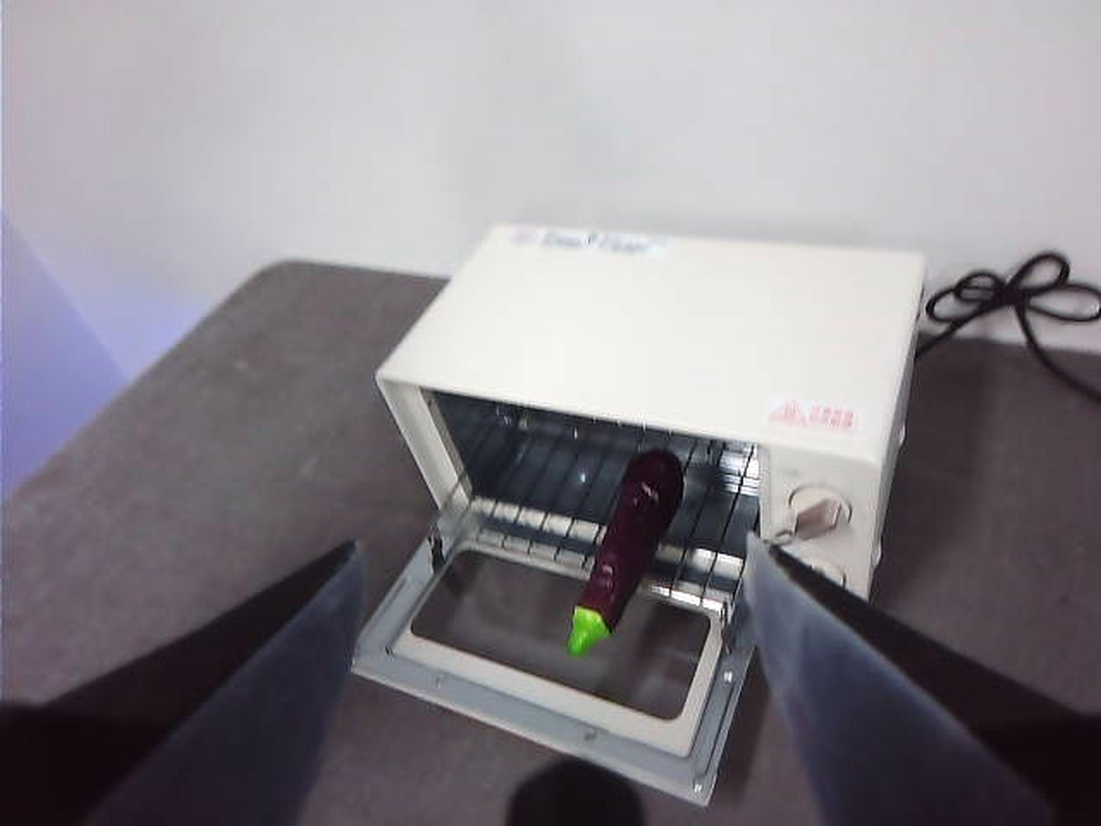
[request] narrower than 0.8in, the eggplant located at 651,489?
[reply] nope
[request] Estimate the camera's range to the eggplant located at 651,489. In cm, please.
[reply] 55.8cm
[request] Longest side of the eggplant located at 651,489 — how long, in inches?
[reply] 5.8in
